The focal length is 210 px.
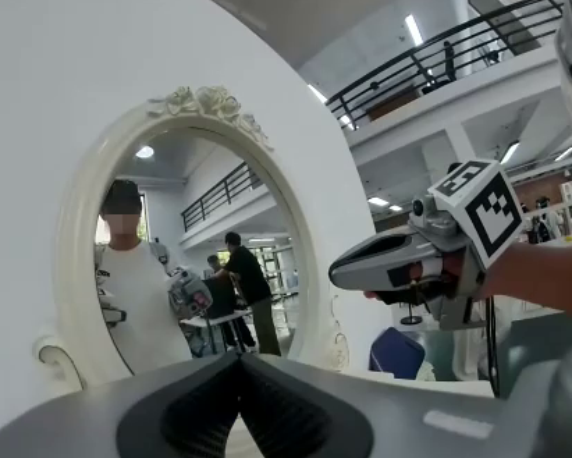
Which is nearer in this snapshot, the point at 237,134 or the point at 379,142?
the point at 237,134

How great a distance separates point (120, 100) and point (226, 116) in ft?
0.698

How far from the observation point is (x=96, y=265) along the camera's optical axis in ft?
0.597

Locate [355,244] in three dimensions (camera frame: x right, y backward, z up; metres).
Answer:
(0.283, -0.864, -0.058)

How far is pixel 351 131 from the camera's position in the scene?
11.011 feet

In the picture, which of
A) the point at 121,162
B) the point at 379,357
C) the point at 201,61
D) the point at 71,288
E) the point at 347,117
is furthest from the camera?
the point at 347,117

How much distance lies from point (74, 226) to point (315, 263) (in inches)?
19.36

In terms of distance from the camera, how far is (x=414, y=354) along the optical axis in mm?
911

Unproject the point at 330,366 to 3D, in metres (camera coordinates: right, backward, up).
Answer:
(0.128, -0.475, -0.343)

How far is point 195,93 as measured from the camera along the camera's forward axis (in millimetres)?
356

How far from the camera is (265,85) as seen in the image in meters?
0.643

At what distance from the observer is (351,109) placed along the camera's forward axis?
3.435 m

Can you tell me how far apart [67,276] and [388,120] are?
346.6 centimetres

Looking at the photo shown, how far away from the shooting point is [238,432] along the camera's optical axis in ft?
0.778

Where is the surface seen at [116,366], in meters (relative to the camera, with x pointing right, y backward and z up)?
(-0.181, -0.152, -0.152)

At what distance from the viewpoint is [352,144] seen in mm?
3246

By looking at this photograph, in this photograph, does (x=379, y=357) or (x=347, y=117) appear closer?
(x=379, y=357)

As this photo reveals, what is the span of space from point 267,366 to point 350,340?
638 mm

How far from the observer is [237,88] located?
1.648 ft

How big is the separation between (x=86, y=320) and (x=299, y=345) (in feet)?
1.443

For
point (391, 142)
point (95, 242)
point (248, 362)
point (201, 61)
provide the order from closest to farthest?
point (248, 362), point (95, 242), point (201, 61), point (391, 142)

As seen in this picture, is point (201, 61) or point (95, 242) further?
point (201, 61)

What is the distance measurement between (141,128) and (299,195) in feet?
1.285
